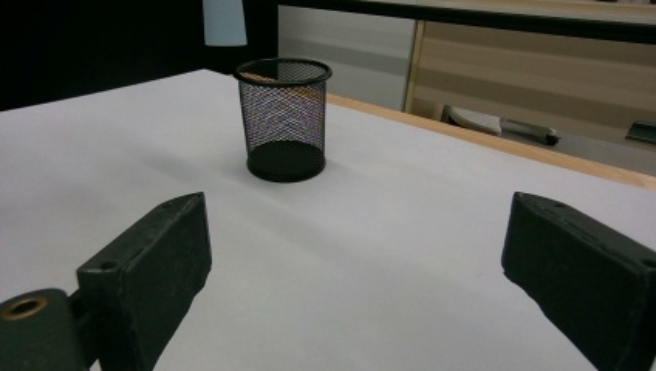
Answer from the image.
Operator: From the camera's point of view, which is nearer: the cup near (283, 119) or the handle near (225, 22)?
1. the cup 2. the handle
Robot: 2
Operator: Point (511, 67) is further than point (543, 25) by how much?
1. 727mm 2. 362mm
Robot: 2
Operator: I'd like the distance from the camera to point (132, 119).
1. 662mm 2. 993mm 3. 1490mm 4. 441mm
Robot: 4
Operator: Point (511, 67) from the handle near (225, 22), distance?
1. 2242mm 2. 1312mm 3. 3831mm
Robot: 2
